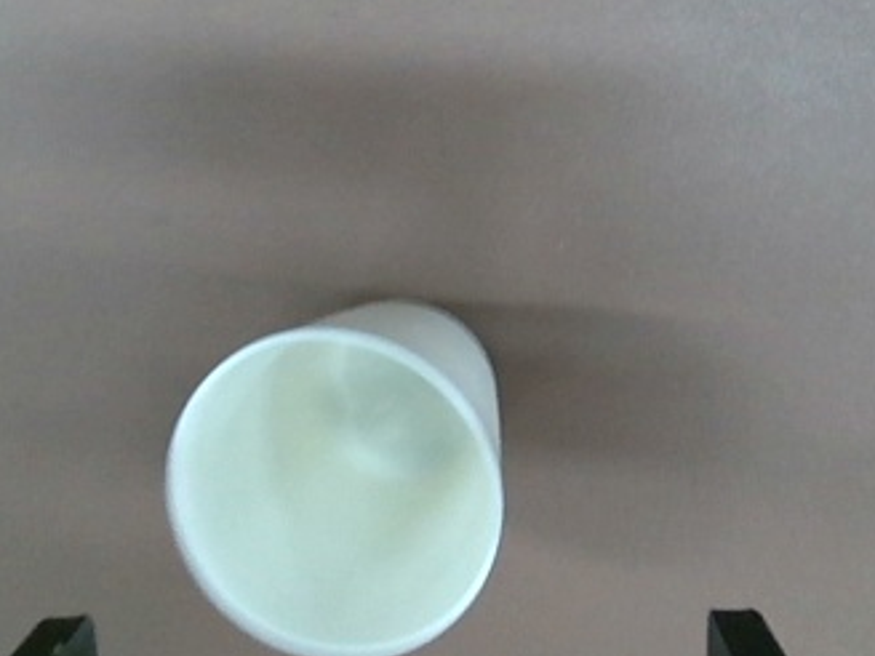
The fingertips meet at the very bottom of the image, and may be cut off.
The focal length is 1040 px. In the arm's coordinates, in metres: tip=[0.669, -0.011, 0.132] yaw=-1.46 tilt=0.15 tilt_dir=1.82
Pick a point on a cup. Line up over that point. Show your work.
Cup: pixel (372, 420)
Going straight down, the gripper lands at: (492, 406)
Gap right in the image ≈ -0.037 m
Gap up in the image ≈ -0.009 m
Image right, in the arm's axes = (cos(yaw), sin(yaw)) = (cos(-1.46), sin(-1.46)) = (0.111, -0.994)
Image up, in the arm's axes = (-sin(yaw), cos(yaw)) = (0.994, 0.111)
Move = gap right × image right + gap up × image up = -0.037 × (0.111, -0.994) + (-0.009) × (0.994, 0.111) = (-0.013, 0.036) m
Target = tip + move = (0.669, -0.011) + (-0.013, 0.036) = (0.656, 0.025) m
Length of the move = √((-0.013)² + 0.036²) = 0.038 m
Lined up already (within 0.02 m)? 0.038 ≥ 0.02, so no
